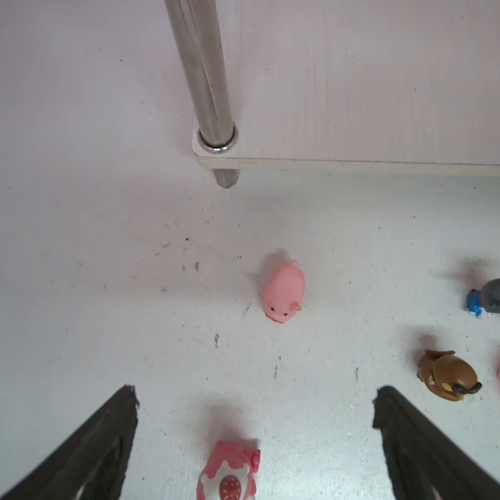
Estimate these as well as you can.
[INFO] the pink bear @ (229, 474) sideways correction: Left 0.017 m.
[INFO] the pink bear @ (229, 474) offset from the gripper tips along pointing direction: 0.035 m.
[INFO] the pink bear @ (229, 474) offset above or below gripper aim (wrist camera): Down 0.114 m.
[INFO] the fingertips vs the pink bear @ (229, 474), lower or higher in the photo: Higher.
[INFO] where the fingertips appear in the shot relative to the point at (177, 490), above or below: Above.
